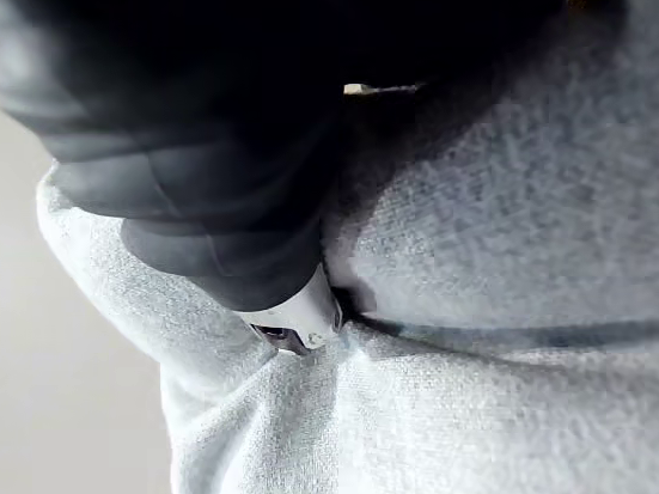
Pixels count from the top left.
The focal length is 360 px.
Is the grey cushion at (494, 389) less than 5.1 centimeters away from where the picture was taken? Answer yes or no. no
